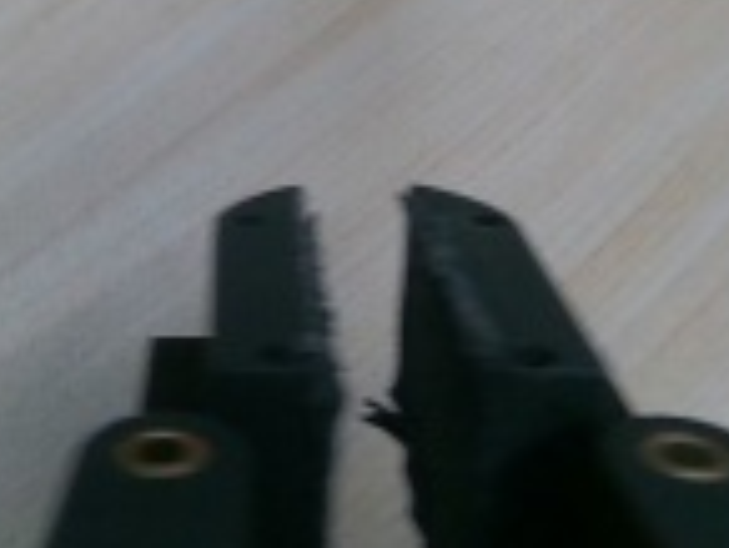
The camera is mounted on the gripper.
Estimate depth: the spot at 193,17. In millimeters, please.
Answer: 152
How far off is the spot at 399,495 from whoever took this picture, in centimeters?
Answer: 12.7
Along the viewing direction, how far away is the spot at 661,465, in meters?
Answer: 0.073
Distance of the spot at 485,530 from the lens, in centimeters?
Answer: 8.1
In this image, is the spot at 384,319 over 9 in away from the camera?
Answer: no
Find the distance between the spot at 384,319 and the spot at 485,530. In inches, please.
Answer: 2.2
